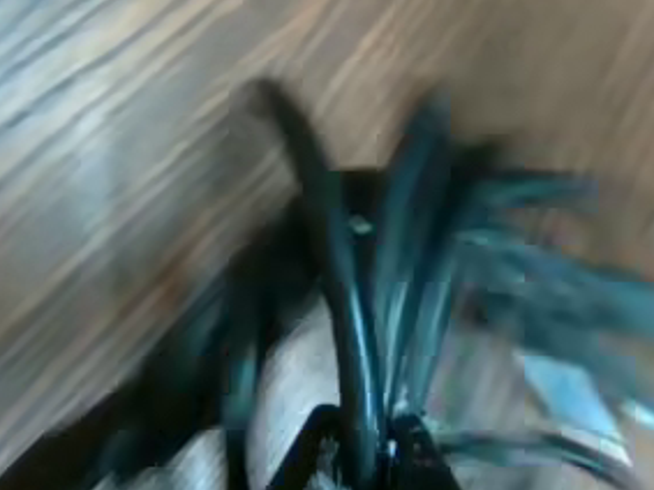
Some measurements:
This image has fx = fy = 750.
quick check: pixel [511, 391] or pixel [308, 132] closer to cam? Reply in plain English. Pixel [308, 132] is the nearer one.
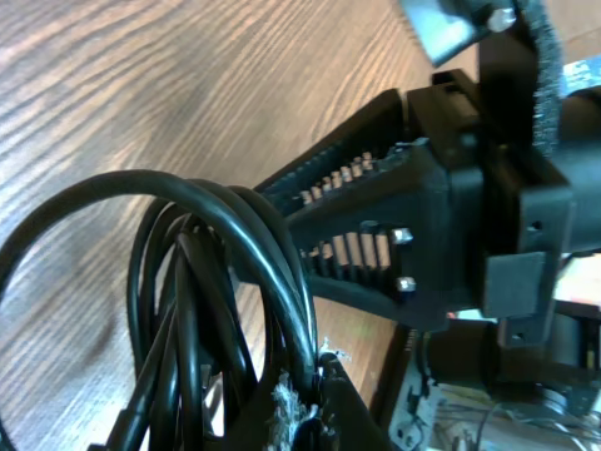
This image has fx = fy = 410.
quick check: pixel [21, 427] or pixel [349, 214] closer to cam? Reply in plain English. Pixel [349, 214] is the nearer one.
